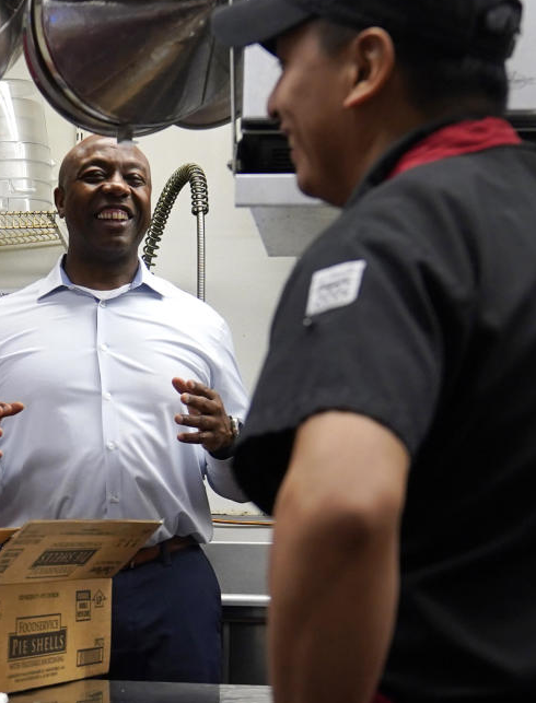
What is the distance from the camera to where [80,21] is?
2211mm

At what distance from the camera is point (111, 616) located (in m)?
2.20

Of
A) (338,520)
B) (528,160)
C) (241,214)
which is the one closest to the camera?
(338,520)

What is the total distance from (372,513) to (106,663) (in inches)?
55.4

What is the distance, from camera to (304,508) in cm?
79

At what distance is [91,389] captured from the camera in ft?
8.70

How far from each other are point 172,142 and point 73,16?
6.07 feet

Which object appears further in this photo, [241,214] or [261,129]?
[241,214]

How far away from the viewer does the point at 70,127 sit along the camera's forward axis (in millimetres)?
4073

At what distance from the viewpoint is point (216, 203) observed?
158 inches

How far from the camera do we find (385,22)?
100 centimetres

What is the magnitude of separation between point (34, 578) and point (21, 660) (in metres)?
0.13

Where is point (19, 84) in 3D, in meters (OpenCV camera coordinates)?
(-0.75, -0.80, 3.74)

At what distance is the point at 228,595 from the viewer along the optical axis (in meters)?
3.26

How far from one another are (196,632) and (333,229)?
5.49ft

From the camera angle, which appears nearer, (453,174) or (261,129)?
(453,174)

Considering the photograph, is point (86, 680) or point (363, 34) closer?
point (363, 34)

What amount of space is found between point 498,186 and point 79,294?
6.56 feet

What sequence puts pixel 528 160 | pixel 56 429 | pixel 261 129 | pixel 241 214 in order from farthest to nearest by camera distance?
1. pixel 241 214
2. pixel 56 429
3. pixel 261 129
4. pixel 528 160

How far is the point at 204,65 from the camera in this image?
223 cm

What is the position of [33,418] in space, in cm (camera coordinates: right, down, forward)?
(-51, 15, 263)

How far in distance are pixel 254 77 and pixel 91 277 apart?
1047mm

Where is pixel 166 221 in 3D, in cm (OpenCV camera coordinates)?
(-32, -41, 388)
